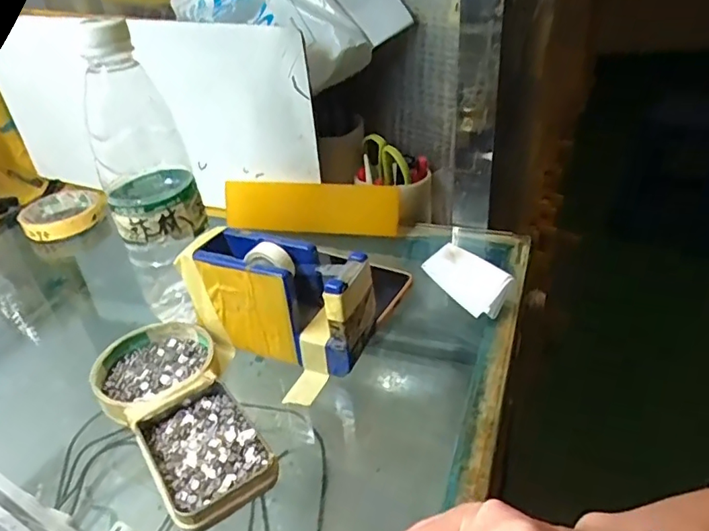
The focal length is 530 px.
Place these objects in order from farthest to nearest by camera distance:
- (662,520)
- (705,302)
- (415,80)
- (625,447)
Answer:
(625,447) > (705,302) > (415,80) > (662,520)

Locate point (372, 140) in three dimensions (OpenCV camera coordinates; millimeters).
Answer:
(20, -135, 579)

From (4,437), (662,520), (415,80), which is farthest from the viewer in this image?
(4,437)

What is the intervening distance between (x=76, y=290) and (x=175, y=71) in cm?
44.4

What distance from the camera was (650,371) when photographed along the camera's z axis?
159.5 centimetres

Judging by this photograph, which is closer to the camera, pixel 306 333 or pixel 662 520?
pixel 662 520

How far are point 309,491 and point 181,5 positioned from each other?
535mm

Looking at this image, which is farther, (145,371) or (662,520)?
(145,371)

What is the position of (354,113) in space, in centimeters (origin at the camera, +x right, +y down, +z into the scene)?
(0.0, -17.6, 61.9)

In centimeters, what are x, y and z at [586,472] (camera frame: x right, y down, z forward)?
(69.7, 62.3, 158.5)

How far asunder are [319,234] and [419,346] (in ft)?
0.65

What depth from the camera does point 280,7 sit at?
0.52 m

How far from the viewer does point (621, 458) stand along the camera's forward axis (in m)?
1.61

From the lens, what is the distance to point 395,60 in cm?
57.3

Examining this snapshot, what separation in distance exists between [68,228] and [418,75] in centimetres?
41.9

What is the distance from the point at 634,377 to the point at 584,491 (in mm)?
385

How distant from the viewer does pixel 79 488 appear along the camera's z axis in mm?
521

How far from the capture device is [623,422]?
161.0cm

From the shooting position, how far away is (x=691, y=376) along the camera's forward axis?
152.0cm

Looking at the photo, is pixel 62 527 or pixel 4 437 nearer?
pixel 62 527

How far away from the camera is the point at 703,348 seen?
1.48 m

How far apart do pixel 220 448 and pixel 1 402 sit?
51.2 centimetres

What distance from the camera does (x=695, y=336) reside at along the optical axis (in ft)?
4.91
